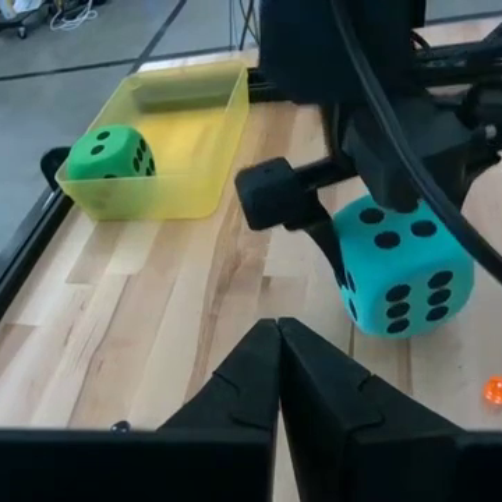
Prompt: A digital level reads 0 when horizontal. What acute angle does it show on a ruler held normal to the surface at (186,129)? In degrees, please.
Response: 89 degrees

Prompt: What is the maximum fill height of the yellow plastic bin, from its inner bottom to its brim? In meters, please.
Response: 0.06 metres

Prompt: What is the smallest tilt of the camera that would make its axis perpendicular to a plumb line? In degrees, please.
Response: 46 degrees

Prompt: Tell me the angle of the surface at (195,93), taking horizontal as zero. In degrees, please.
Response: 83 degrees

